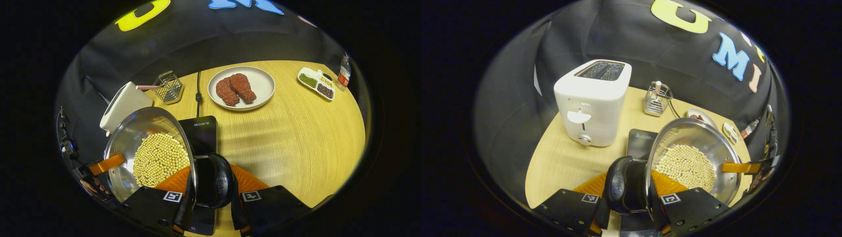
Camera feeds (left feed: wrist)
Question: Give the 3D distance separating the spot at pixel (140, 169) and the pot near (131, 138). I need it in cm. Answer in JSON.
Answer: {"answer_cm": 9.1}

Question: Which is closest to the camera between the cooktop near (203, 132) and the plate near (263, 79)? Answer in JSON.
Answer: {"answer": "cooktop"}

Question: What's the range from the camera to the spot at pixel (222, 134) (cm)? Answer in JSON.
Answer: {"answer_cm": 25.6}

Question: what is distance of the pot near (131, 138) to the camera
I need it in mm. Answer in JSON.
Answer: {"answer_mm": 215}

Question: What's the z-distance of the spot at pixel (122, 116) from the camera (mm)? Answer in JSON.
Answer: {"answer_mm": 256}

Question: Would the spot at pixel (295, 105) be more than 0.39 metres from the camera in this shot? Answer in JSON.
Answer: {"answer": false}

